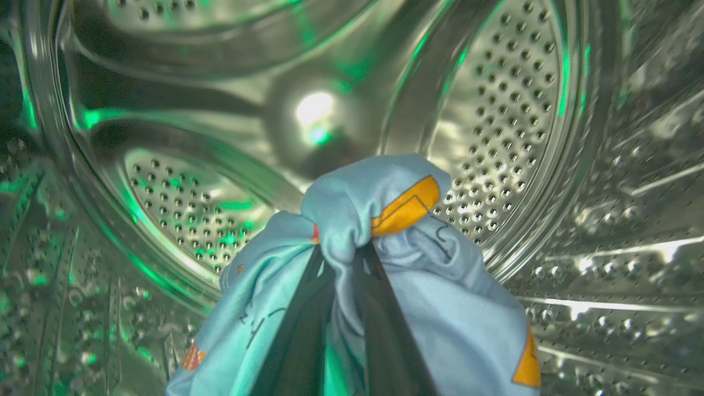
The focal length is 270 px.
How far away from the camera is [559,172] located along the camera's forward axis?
0.267 m

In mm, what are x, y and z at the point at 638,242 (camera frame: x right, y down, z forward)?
(230, 39, 202)

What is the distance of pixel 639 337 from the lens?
0.584 ft

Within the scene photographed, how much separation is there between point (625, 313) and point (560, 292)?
60 mm

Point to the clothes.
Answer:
(362, 193)

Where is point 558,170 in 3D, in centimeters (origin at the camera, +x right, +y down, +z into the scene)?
(21.2, -2.3, 26.6)

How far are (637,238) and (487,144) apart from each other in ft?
0.476

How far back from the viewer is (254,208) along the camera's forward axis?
0.960ft

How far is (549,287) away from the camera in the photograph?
26.6 centimetres

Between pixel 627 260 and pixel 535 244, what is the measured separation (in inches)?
3.34

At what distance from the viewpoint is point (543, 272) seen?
0.278 m

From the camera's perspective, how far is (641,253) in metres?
0.198

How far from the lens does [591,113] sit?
0.235m

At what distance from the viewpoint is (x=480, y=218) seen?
0.997ft

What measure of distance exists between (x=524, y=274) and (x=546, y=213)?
72mm

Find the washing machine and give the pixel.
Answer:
(495,109)

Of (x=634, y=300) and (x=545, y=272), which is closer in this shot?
(x=634, y=300)
